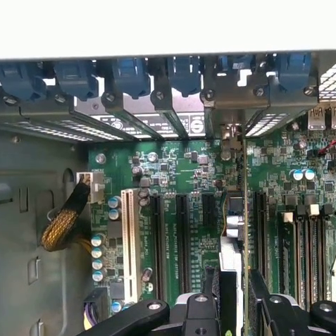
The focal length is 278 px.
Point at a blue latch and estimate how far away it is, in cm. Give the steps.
Position in the image: (129, 74)
Opposite edges: (115, 81), (148, 74)
Size in the image = √((148 - 115)² + (81 - 74)²) = 34 px
True size ≈ 1.2 cm
Distance = focal length · true size / size in the image = 278 · 1.2 / 34 = 9.8 cm
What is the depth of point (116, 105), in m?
0.12
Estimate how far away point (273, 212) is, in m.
0.22
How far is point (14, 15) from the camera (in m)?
0.07
